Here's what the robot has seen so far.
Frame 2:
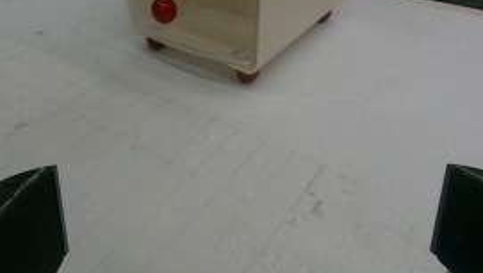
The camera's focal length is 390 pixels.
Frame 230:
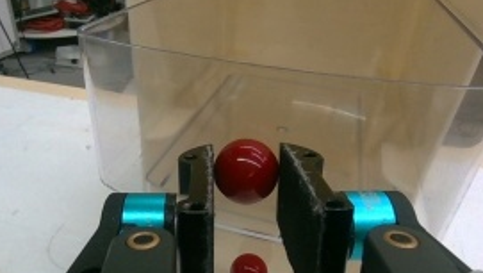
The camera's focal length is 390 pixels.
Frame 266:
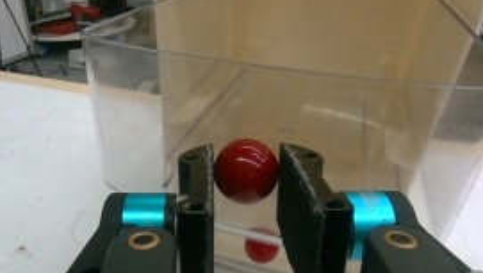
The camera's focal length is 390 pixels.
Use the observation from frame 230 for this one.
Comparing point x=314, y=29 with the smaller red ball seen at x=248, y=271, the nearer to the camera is the smaller red ball seen at x=248, y=271.
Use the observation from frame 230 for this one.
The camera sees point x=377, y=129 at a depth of 97 mm.
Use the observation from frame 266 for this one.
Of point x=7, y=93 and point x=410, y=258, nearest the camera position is point x=410, y=258.
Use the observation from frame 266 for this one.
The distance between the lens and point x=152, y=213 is 79 mm.
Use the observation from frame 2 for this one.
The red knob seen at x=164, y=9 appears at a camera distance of 256 mm.
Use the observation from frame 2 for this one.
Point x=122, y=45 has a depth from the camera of 336 mm.
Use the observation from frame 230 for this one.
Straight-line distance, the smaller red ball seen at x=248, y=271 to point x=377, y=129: 101 mm.
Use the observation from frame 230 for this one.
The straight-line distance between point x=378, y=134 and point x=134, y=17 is 108 mm.
